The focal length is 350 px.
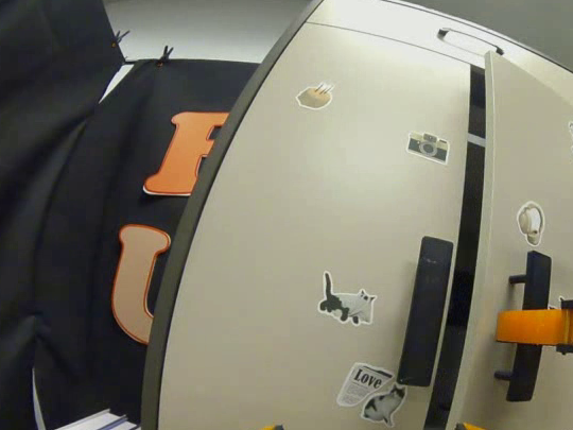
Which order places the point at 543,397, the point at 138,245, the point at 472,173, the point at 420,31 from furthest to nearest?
the point at 138,245 > the point at 420,31 > the point at 472,173 > the point at 543,397

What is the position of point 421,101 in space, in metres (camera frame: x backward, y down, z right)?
(-0.378, -0.166, 0.157)

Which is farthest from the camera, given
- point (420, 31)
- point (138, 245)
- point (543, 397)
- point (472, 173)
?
point (138, 245)

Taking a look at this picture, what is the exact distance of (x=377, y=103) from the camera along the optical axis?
1.229 ft

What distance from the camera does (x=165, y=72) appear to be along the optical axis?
1019 millimetres

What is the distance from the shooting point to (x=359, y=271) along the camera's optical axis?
301mm

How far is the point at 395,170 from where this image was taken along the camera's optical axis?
1.112 ft

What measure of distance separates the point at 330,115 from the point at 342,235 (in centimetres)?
15.9

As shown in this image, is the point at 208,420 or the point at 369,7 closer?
the point at 208,420

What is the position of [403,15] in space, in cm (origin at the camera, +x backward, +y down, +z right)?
(-46.2, -39.6, 16.6)

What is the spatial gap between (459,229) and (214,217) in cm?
24.6

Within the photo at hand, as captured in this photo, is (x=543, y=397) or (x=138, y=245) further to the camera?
(x=138, y=245)

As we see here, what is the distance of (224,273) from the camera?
304 mm

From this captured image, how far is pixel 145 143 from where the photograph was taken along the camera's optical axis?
89.9 centimetres

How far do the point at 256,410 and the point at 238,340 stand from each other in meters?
0.08

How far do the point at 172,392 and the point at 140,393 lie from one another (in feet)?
1.90

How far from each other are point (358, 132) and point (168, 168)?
0.64 metres

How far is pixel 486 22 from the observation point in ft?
5.13

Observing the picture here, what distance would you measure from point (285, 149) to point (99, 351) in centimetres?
76.6

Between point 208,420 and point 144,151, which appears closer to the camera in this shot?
point 208,420

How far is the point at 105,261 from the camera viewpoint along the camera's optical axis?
0.79 meters

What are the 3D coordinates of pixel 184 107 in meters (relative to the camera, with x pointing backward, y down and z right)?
(-0.946, -0.365, -0.319)

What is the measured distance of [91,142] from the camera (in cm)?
89.3
